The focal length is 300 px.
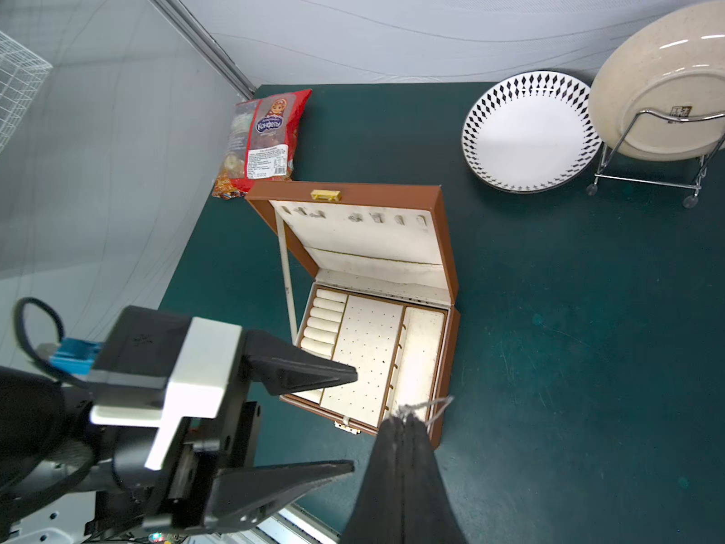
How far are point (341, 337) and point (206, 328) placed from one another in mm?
312

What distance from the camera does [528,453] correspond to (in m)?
0.362

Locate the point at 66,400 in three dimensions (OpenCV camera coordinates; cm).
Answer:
(-16.5, 6.7, 19.4)

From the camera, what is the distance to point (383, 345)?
1.376 feet

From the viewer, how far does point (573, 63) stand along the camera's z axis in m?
0.474

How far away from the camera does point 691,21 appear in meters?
0.244

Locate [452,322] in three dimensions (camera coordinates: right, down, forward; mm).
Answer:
(125, 63, 405)

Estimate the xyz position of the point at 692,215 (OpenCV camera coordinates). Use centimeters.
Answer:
(43.7, -6.9, 35.3)

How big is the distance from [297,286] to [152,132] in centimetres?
46.0

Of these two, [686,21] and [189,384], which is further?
[686,21]

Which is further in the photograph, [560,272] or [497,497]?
[560,272]

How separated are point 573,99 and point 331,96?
1.657 feet

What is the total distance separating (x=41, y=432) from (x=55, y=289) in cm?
59.6

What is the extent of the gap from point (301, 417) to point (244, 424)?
32.4 cm

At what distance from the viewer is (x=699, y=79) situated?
0.260 meters

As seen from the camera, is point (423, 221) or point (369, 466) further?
point (423, 221)

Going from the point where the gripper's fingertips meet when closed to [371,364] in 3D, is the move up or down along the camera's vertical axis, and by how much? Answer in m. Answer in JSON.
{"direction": "down", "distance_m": 0.069}

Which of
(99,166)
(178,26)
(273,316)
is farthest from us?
(178,26)

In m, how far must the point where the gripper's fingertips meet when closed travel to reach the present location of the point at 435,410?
0.321

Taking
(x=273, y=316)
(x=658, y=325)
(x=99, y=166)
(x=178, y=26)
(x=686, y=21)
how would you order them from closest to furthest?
(x=686, y=21)
(x=658, y=325)
(x=273, y=316)
(x=99, y=166)
(x=178, y=26)

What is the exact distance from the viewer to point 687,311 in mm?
330

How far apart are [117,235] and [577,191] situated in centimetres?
86.3

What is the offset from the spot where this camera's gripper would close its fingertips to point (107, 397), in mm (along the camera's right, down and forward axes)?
(-111, -2, 38)

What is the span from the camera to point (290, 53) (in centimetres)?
69.8

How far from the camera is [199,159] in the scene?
78.4cm

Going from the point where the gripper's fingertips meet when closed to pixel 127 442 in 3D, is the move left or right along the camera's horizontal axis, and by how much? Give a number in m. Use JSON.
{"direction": "left", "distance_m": 0.137}

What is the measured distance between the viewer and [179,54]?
717 millimetres
